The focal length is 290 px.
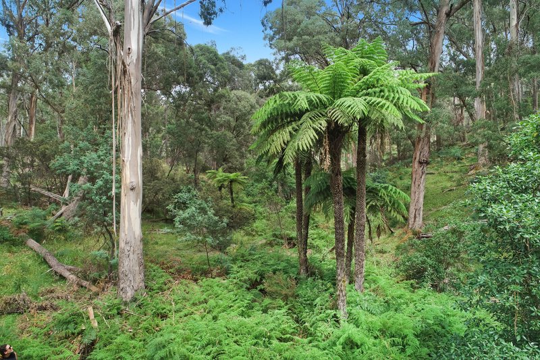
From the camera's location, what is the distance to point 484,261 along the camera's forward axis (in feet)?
12.5

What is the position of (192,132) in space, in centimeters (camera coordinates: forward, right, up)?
(1809, -483, 292)

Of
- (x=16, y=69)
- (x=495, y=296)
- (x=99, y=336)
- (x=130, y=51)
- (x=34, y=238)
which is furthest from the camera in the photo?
(x=16, y=69)

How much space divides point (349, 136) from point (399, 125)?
1.83 metres

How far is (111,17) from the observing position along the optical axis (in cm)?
656

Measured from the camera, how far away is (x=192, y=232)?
368 inches

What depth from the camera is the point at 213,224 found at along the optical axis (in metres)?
9.36

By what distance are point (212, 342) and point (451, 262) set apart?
21.3 ft

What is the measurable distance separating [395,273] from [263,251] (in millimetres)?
4316

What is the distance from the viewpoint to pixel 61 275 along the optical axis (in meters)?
8.19

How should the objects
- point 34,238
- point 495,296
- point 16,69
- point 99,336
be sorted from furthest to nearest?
point 16,69 → point 34,238 → point 99,336 → point 495,296

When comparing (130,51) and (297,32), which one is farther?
(297,32)

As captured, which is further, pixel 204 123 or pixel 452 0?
pixel 204 123

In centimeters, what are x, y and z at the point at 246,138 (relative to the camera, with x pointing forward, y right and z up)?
(2275, -186, 326)

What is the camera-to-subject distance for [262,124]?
6.34 metres

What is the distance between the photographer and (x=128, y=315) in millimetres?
6328

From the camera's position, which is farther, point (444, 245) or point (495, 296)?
point (444, 245)

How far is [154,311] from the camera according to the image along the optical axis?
6395mm

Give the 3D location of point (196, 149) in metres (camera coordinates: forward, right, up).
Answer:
(18.91, -4.78, 1.96)

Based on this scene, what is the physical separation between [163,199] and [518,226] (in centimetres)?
1507

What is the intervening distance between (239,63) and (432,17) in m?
18.7

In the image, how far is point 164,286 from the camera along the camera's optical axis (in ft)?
24.7

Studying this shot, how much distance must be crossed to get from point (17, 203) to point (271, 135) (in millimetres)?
15501
